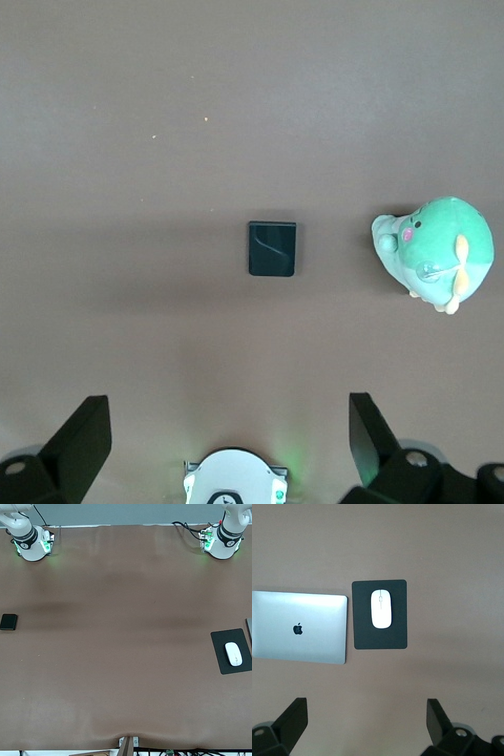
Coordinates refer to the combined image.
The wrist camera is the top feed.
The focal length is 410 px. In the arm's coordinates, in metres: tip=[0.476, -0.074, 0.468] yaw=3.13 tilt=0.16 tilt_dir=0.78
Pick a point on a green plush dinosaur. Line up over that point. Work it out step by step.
Green plush dinosaur: pixel (435, 253)
Where the gripper would land: (279, 224)
Error right in the image ≈ 0.175 m
Error up in the image ≈ -0.007 m
Image right, in the arm's axes = (cos(yaw), sin(yaw)) = (cos(3.13), sin(3.13)) = (-1.000, 0.012)
Image up, in the arm's axes = (-sin(yaw), cos(yaw)) = (-0.012, -1.000)
Move = error right × image right + error up × image up = 0.175 × (-1.000, 0.012) + (-0.007) × (-0.012, -1.000) = (-0.175, 0.009) m
Target = tip + move = (0.476, -0.074) + (-0.175, 0.009) = (0.301, -0.065) m
Length of the move = √((-0.175)² + 0.009²) = 0.175 m
Already lined up (within 0.02 m)? 0.175 ≥ 0.02, so no
